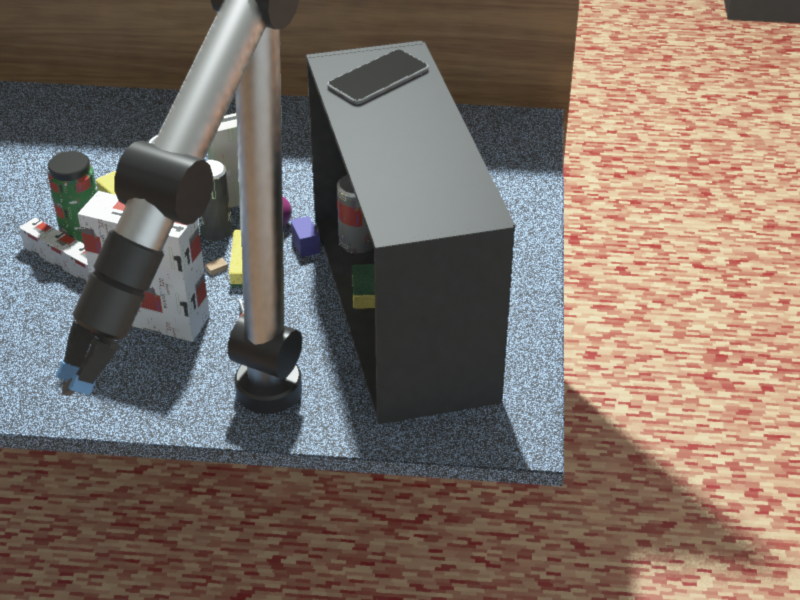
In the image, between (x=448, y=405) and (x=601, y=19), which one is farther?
(x=601, y=19)

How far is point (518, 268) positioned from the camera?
86.53 inches

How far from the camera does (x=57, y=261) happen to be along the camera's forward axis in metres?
2.190

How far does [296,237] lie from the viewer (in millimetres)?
2218

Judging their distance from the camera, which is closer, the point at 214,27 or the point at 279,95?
the point at 214,27

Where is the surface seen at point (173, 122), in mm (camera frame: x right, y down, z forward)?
(-250, -196, 1480)

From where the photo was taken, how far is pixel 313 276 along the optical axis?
2182 mm

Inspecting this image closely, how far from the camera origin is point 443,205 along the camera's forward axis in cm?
178.6

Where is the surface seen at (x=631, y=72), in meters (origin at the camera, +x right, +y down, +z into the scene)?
(0.684, -0.672, 3.961)

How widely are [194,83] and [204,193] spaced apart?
0.420 feet

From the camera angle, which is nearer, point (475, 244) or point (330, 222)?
point (475, 244)

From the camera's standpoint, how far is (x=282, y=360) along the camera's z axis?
1.891 meters

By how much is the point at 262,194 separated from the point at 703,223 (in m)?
1.926

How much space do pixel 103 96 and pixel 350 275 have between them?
0.739 meters

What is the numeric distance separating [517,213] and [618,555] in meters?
0.748

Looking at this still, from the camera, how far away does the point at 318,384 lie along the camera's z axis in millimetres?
1993

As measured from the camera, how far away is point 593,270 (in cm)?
326.9
